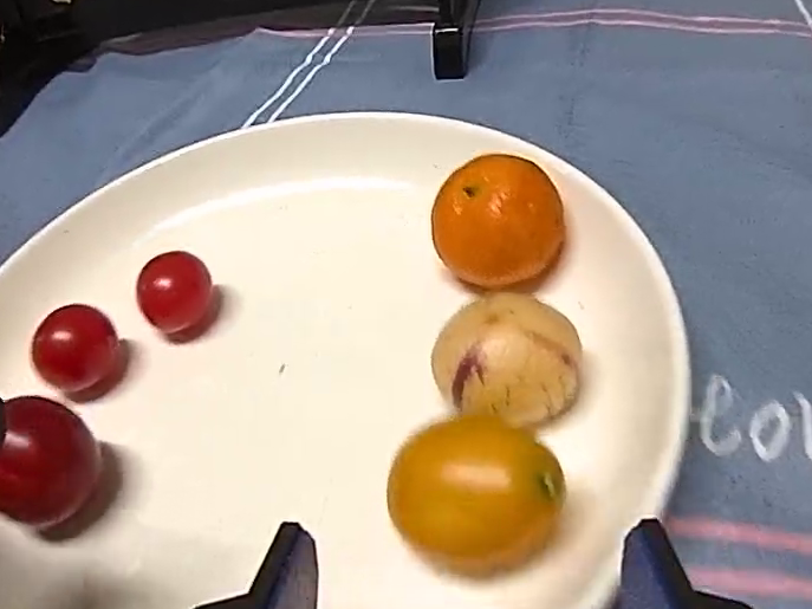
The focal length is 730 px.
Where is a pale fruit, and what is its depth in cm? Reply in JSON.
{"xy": [505, 358], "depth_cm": 18.8}
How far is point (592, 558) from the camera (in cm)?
15.5
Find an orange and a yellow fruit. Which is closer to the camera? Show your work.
Orange: at (495, 219), depth ≈ 22.2 cm
Yellow fruit: at (478, 491), depth ≈ 15.7 cm
Compare the depths: 15.7 < 22.2
Closer: yellow fruit
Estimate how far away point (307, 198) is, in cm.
28.0
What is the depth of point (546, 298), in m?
0.237
